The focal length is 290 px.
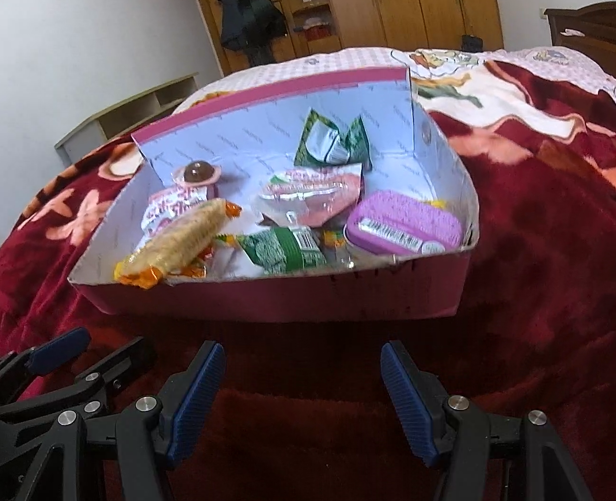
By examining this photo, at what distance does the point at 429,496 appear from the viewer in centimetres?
7.5

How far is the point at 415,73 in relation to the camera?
629 mm

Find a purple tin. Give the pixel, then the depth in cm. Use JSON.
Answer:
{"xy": [404, 225], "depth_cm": 13.9}

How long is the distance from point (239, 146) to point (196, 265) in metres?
0.144

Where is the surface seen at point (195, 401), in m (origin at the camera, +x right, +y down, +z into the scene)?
(-0.035, 0.047, 0.078)

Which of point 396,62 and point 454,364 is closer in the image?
point 454,364

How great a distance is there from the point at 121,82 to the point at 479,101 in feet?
7.197

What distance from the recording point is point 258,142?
26.0 cm

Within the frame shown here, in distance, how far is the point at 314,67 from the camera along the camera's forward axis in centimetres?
79.1

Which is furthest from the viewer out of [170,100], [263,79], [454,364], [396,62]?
[170,100]

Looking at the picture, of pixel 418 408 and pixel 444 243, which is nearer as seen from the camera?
pixel 418 408

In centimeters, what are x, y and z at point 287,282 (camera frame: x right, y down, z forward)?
(-0.9, 1.4, 12.7)

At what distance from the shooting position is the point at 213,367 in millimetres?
99

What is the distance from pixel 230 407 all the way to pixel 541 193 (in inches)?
8.14

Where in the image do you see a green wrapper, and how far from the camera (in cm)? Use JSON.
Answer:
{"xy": [331, 139], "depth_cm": 20.4}

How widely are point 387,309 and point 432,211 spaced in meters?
0.058

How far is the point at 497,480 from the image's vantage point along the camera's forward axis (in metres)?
0.069

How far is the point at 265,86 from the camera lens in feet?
0.711

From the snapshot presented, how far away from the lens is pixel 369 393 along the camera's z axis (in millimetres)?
115
